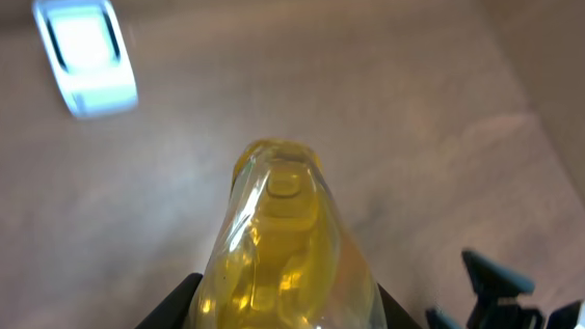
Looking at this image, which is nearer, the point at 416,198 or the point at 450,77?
the point at 416,198

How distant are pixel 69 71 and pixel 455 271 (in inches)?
27.37

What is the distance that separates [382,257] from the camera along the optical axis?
580 mm

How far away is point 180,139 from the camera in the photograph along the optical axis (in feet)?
1.661

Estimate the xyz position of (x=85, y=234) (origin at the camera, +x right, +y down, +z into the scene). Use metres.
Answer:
(-0.270, 0.091, 0.424)

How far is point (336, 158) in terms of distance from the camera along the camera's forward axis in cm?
60.1

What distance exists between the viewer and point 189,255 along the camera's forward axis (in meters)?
0.465

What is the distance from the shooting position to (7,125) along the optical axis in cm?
42.5

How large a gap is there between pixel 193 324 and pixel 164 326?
17mm

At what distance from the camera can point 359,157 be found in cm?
62.0

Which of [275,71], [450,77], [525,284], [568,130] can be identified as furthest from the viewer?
[568,130]

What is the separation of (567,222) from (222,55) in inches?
32.94

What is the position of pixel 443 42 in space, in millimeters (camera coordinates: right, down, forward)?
(348, -283, 799)

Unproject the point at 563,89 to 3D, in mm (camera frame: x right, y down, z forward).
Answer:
(633, -175, 815)

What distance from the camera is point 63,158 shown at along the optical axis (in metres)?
0.439

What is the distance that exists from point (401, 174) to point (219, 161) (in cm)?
34.2

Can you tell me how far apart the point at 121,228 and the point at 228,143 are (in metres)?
0.198

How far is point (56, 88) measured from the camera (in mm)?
460

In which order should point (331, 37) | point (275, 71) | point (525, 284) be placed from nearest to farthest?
point (525, 284), point (275, 71), point (331, 37)

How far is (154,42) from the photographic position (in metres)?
0.534

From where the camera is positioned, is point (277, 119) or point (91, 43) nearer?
point (91, 43)

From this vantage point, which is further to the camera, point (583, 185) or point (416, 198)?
point (583, 185)

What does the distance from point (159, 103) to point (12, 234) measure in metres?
0.255
